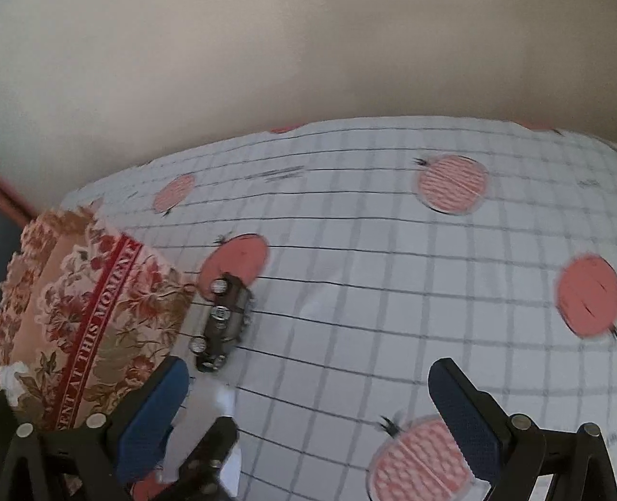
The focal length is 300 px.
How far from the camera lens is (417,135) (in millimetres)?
268

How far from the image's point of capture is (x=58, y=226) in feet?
0.44

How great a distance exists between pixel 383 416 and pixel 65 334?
0.657ft

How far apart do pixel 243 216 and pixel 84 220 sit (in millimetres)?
152

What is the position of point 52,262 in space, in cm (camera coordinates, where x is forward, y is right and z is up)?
(12.8, -15.4, -0.5)

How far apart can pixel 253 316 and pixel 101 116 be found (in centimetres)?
53.1

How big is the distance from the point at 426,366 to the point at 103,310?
20.8cm

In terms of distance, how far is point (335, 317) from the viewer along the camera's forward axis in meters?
0.19

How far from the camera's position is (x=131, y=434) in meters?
0.06

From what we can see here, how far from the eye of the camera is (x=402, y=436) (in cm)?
13.9

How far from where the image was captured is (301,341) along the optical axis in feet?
0.63

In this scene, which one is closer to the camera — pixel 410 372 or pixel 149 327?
pixel 410 372

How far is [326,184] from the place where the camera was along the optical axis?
26.5 cm

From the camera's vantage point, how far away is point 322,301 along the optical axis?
0.20 meters

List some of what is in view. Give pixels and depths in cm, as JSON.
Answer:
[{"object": "car", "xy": [224, 323], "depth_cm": 18.9}, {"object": "paper", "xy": [224, 402], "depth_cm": 18.1}]

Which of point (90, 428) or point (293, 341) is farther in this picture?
point (293, 341)

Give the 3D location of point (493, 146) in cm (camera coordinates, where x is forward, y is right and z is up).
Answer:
(23.1, 17.9, 10.3)

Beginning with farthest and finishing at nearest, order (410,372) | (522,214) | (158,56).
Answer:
1. (158,56)
2. (522,214)
3. (410,372)
